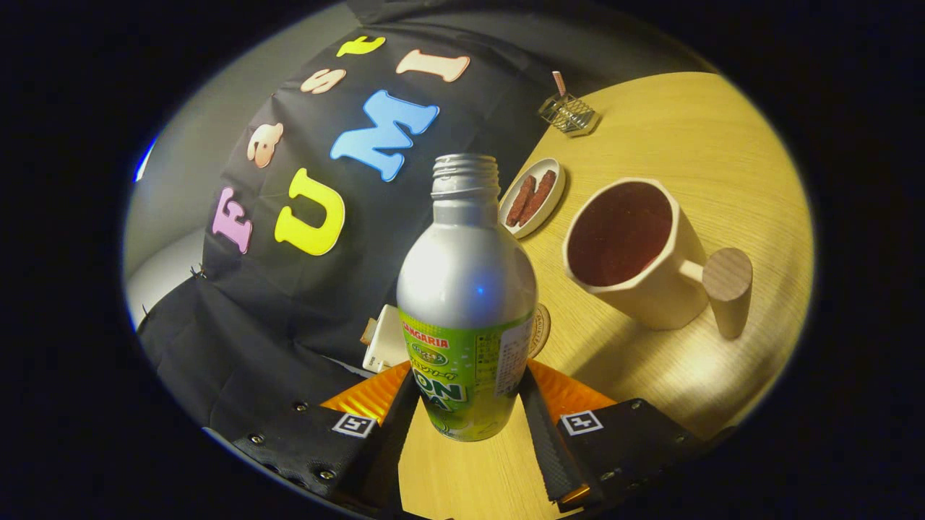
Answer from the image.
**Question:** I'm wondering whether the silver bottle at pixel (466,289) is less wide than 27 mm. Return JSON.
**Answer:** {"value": false}

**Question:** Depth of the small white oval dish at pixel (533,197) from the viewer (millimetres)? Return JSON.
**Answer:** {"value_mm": 432}

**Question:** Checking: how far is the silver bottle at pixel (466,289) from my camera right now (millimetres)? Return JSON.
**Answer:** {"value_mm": 80}

